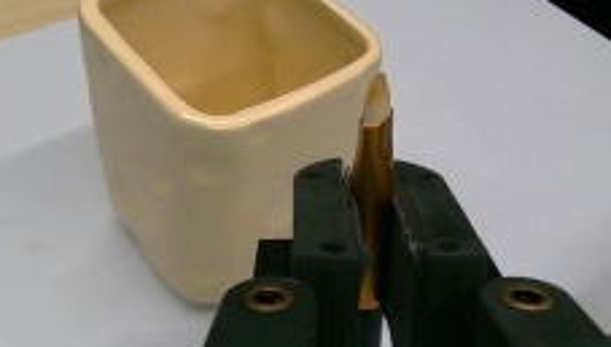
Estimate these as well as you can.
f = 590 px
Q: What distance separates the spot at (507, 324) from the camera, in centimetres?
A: approx. 6.8 centimetres
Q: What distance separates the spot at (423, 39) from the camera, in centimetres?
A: approx. 41.3 centimetres
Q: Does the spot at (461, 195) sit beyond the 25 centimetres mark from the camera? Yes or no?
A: yes
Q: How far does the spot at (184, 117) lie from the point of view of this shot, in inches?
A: approx. 6.6 inches
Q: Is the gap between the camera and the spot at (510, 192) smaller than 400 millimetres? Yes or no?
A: yes
